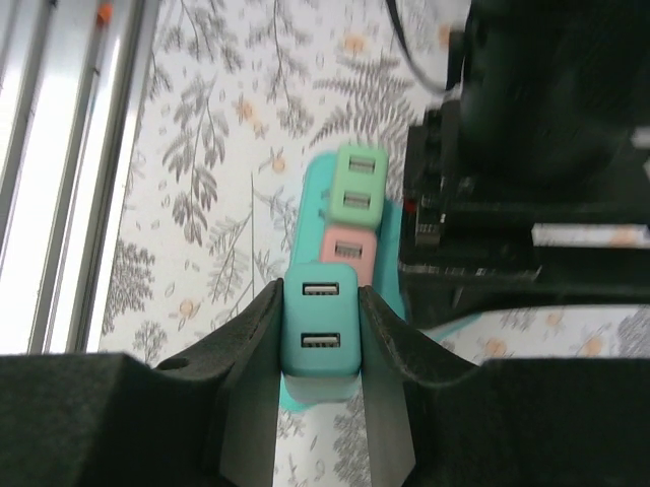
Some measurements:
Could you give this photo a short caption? Robot gripper handling pastel slotted blocks
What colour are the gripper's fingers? The gripper's fingers are black.
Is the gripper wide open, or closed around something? It is closed around a small block with two slots.
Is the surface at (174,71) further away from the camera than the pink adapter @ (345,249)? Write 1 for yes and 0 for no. 1
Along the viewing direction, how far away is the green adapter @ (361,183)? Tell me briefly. From the lens, the green adapter @ (361,183) is about 189 millimetres away.
